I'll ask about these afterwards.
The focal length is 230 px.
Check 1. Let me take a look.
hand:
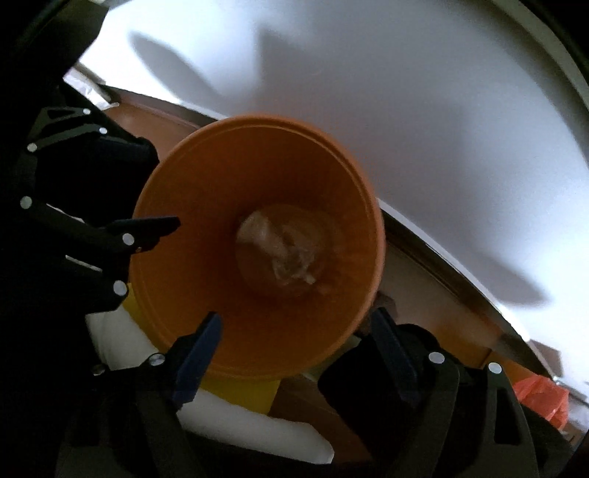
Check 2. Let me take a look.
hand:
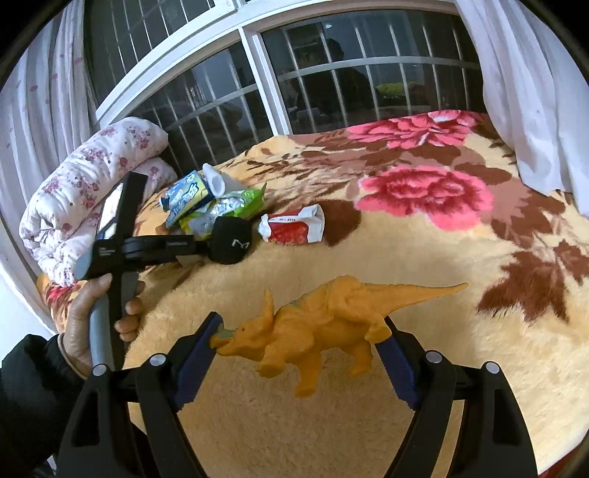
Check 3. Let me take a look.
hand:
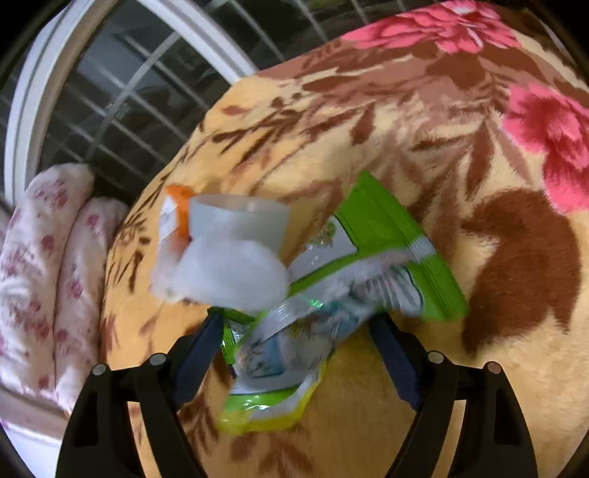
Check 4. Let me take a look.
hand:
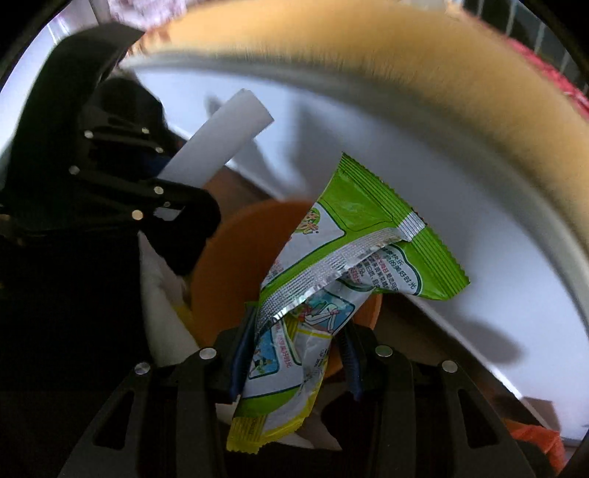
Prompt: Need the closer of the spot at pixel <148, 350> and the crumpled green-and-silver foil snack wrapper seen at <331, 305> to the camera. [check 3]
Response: Pretty sure it's the crumpled green-and-silver foil snack wrapper seen at <331, 305>.

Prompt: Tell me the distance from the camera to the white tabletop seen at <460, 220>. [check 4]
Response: Depth: 21.4 cm.

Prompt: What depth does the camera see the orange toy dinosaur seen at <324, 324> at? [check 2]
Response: Maybe 9.7 cm.

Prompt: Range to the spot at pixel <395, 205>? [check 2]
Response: About 26.2 cm from the camera.

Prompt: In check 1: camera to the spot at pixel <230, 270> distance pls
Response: It's about 38.2 cm away.

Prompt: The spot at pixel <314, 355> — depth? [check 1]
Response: Roughly 18.0 cm from the viewpoint.

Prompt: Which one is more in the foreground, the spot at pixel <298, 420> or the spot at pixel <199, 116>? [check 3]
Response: The spot at pixel <298, 420> sits closer.

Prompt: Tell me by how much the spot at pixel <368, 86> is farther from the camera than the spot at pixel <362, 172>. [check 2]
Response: Estimated 18.5 cm.

